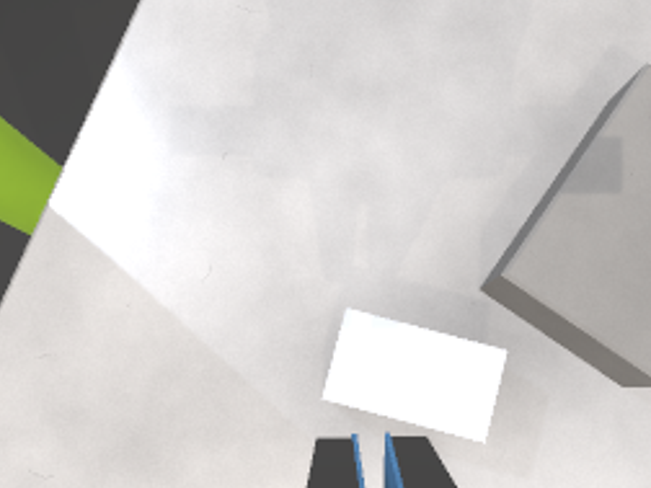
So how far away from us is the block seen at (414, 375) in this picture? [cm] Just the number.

18.3

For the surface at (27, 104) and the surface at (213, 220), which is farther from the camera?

surface at (27, 104)

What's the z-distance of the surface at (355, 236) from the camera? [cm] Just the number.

21.8

